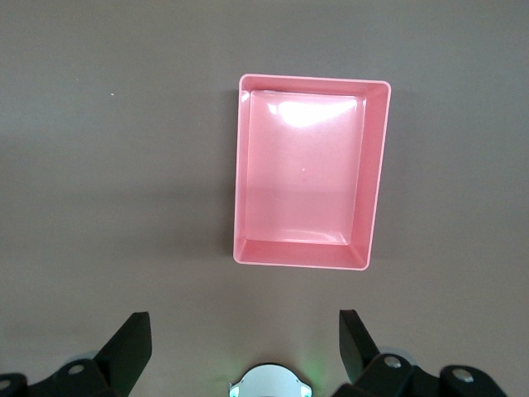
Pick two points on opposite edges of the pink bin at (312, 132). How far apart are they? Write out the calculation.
Real size ≈ 32.4 cm
Opposite edges: (305, 267), (315, 77)
Size in the image = √((315 - 305)² + (267 - 77)²) = 190 px
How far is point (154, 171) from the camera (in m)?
0.640
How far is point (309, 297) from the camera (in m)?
0.687
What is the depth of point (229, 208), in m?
0.651
